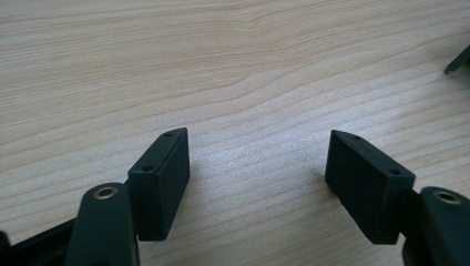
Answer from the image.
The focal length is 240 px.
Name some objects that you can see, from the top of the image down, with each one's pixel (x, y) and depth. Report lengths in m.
1. black plastic part: [369, 184]; 0.080 m
2. black plastic part: [156, 184]; 0.076 m
3. black plastic part: [445, 217]; 0.061 m
4. black plastic part: [103, 234]; 0.059 m
5. black plastic part: [49, 247]; 0.069 m

